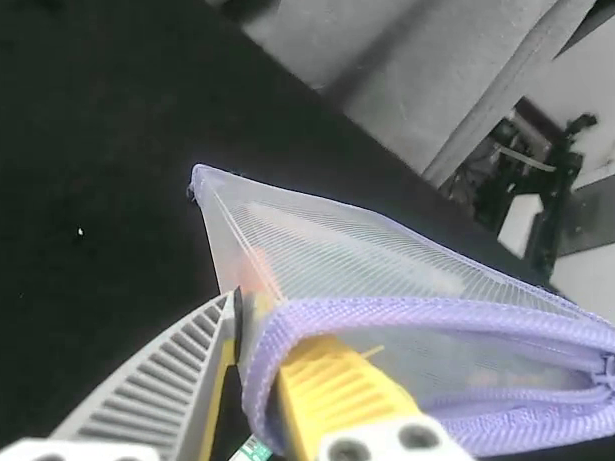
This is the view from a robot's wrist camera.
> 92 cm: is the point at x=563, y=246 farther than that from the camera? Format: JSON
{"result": true}
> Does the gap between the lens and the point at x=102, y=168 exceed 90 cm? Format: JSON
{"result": false}
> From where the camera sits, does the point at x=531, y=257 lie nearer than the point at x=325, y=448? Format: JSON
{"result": false}
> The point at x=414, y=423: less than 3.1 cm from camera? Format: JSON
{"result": false}
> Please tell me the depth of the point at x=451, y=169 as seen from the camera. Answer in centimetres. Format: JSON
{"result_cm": 74}
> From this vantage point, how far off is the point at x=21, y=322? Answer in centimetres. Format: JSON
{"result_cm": 29}
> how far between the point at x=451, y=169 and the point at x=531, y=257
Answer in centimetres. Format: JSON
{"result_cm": 64}
